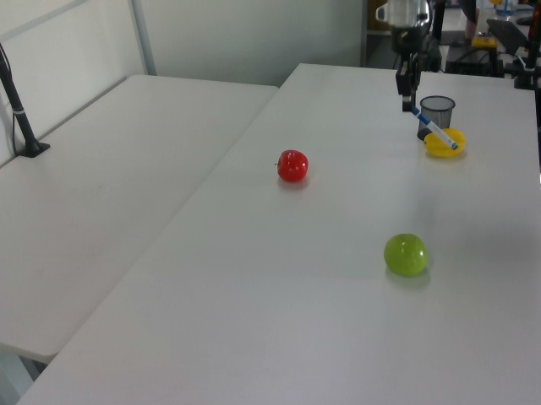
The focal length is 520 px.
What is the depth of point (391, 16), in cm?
101.6
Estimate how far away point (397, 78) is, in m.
1.036
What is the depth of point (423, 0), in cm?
97.9
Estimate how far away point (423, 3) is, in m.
0.981
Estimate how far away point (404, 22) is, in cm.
100.0
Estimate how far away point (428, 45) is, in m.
1.038
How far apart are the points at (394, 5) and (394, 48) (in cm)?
8.5
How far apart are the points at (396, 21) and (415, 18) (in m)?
0.036
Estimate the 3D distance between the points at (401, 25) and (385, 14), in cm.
5.4
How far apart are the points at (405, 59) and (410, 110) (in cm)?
11.7
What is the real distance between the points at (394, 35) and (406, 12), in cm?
5.5
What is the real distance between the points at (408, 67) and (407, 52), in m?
0.028
